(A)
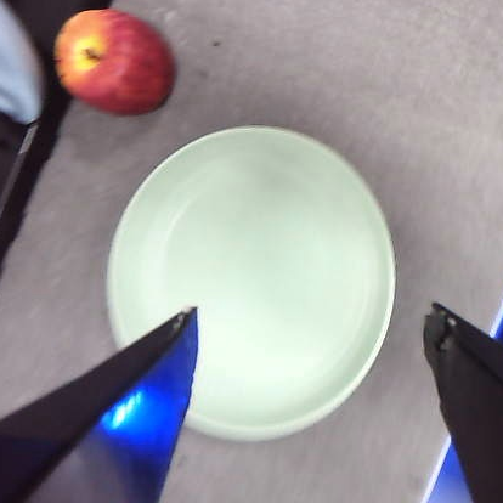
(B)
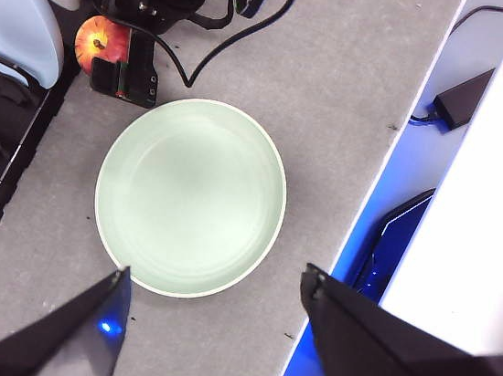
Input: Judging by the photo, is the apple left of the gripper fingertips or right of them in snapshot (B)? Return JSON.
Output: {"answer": "left"}
